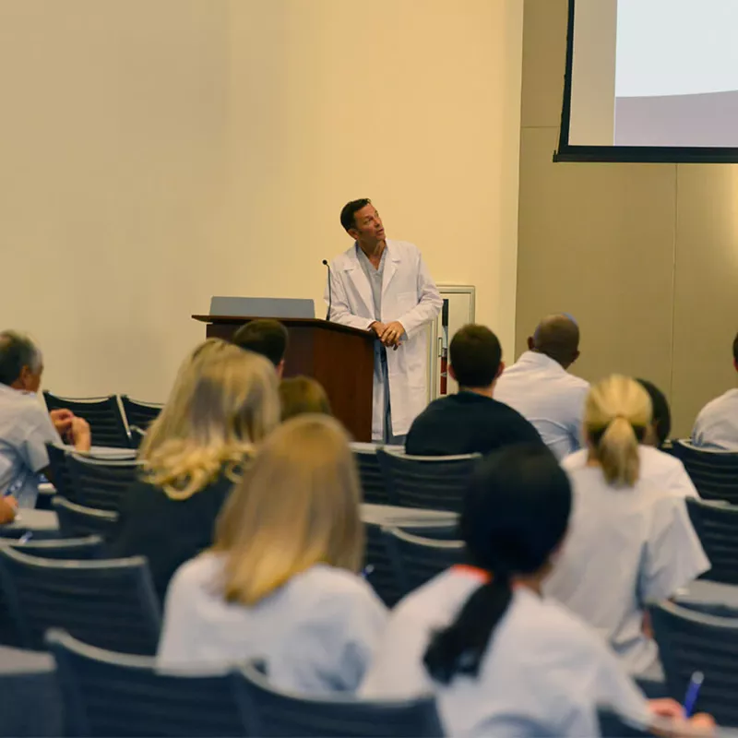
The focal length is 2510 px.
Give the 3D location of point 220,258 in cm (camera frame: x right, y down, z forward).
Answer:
(-103, -77, 1752)

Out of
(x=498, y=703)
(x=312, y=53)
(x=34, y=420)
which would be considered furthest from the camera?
(x=312, y=53)

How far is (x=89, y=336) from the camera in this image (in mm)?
14992

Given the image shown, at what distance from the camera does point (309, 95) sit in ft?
62.3

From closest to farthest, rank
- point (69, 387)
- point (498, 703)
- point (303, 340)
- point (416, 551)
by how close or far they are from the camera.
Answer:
1. point (498, 703)
2. point (416, 551)
3. point (303, 340)
4. point (69, 387)

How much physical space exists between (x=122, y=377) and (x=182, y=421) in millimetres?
9988

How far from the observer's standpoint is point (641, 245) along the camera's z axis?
1922 cm

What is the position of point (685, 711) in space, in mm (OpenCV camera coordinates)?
(551, 596, 4371)

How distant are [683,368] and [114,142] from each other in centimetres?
564

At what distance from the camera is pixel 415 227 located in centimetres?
1930

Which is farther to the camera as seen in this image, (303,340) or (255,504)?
(303,340)

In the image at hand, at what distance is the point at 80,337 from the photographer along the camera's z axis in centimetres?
1483

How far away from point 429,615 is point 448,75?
1615 cm

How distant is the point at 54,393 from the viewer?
572 inches

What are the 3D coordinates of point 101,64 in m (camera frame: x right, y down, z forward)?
(-1.61, -1.83, 15.09)

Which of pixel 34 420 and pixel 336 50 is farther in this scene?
pixel 336 50

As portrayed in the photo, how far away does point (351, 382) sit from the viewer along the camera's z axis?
12.6 metres

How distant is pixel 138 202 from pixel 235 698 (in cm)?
1246

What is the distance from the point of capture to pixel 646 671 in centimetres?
530

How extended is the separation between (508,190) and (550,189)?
32 cm

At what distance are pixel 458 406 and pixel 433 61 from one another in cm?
1111

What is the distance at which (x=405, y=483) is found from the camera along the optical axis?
822 centimetres

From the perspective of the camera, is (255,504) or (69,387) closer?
(255,504)
